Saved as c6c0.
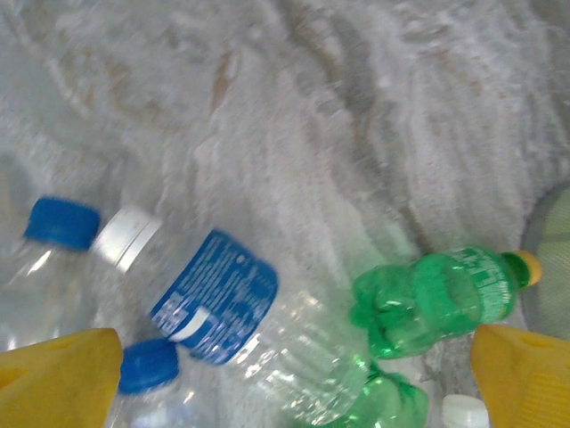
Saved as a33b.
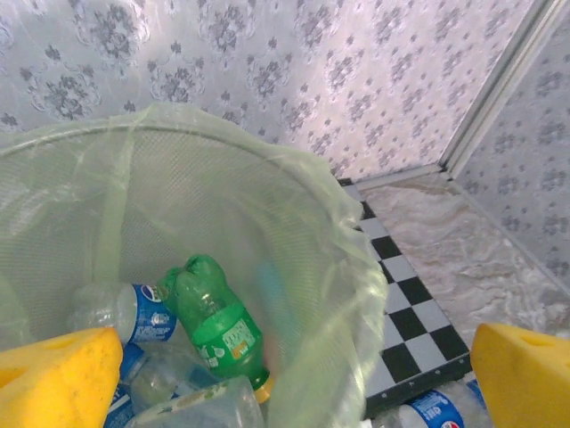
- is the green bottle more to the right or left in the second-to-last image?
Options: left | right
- right
